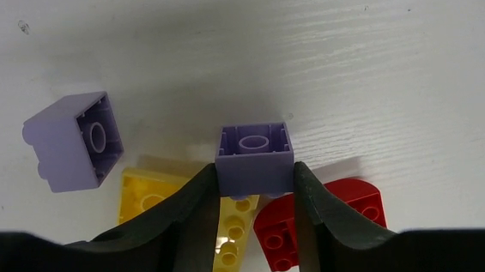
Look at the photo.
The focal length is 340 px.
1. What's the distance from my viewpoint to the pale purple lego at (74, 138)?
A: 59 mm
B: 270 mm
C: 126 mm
C
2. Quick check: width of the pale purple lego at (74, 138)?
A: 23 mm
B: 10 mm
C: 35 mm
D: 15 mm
C
